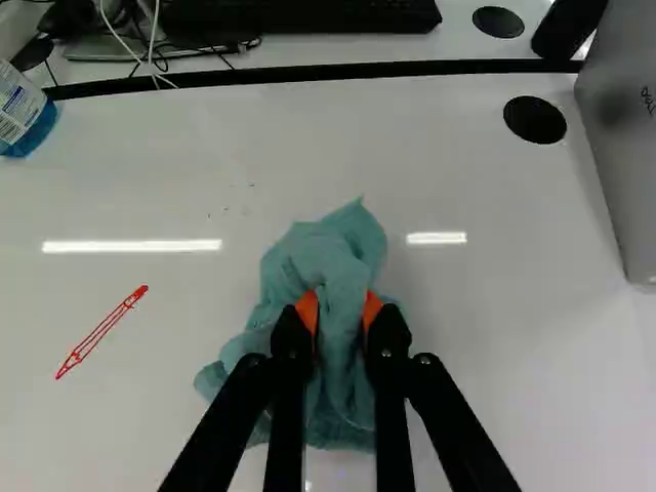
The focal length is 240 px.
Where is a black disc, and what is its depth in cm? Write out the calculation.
Position in the image: (534, 118)
Edges: (506, 105), (564, 135)
Span in the image = √((564 - 506)² + (135 - 105)²) = 65 px
Real span ≈ 8.9 cm
Depth = focal length · real span / span in the image = 240 · 8.9 / 65 = 32.9 cm
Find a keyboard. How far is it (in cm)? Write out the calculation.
Position in the image: (182, 17)
Edges: (160, 18), (441, 18)
Span in the image = 441 - 160 = 281 px
Real span ≈ 43.2 cm
Depth = focal length · real span / span in the image = 240 · 43.2 / 281 = 36.9 cm
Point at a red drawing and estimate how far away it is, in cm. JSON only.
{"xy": [78, 354], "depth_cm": 24.0}
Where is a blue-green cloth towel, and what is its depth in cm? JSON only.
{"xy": [333, 255], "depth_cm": 17.0}
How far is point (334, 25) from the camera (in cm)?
38.2
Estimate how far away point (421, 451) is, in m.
0.213
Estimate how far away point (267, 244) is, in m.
0.282
